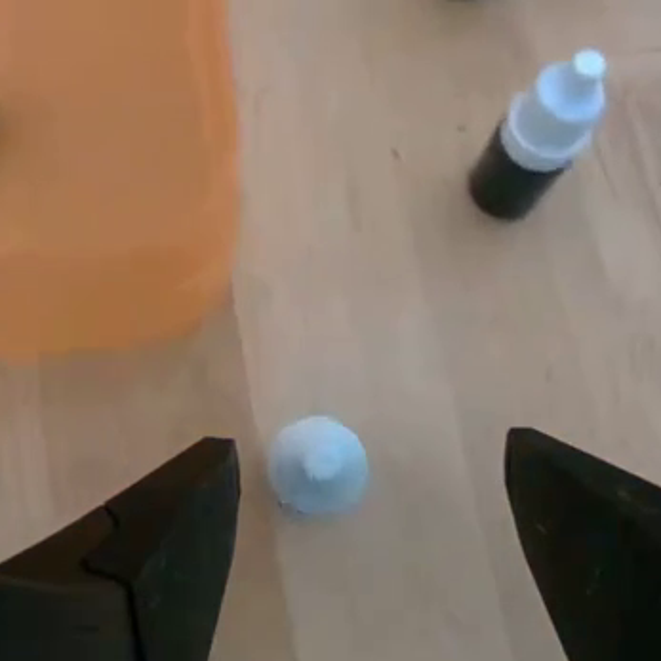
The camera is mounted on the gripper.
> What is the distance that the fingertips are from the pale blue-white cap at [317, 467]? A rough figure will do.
roughly 21 mm
